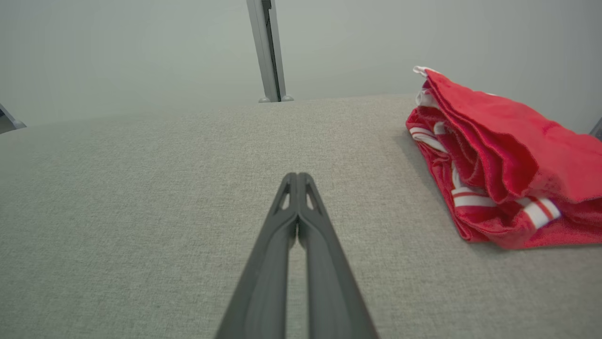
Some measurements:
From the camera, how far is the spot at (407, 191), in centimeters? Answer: Roughly 22 centimeters.
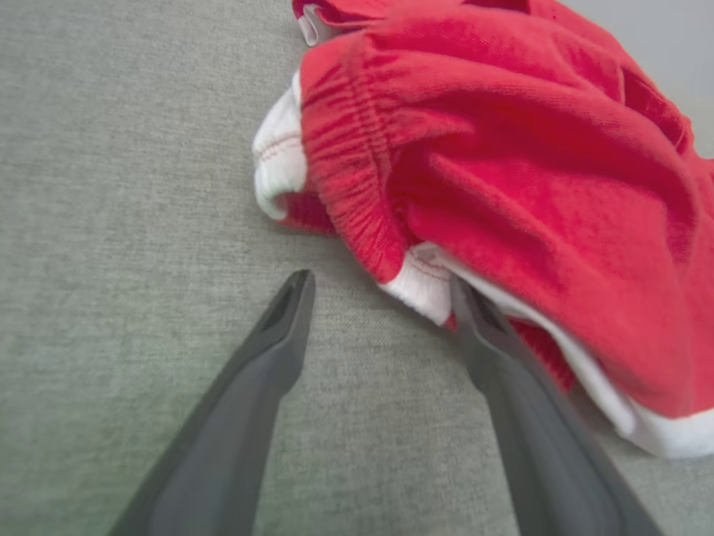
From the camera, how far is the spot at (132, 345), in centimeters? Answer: Roughly 10 centimeters.
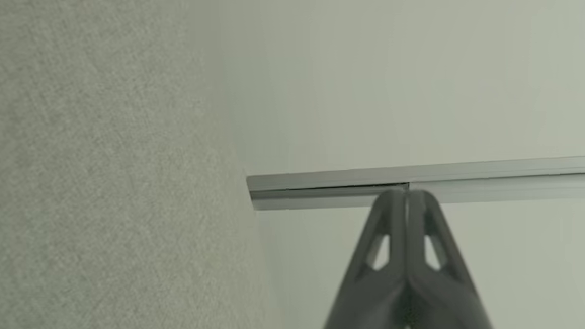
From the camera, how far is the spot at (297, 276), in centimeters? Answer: Roughly 85 centimeters.
